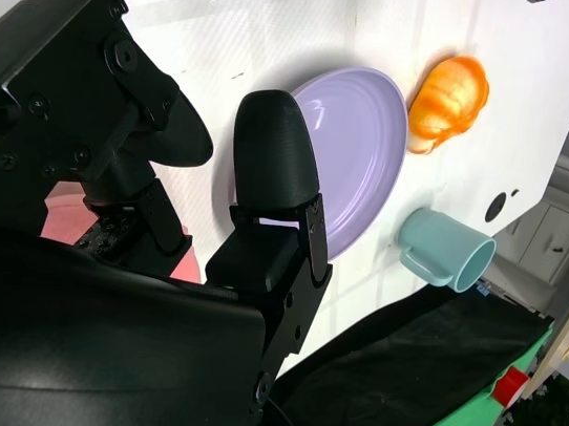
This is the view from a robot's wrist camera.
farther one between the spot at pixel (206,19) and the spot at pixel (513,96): the spot at pixel (513,96)
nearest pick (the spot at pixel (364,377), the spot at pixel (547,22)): the spot at pixel (547,22)
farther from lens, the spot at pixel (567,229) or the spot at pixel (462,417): the spot at pixel (567,229)
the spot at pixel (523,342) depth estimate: 103.5 centimetres
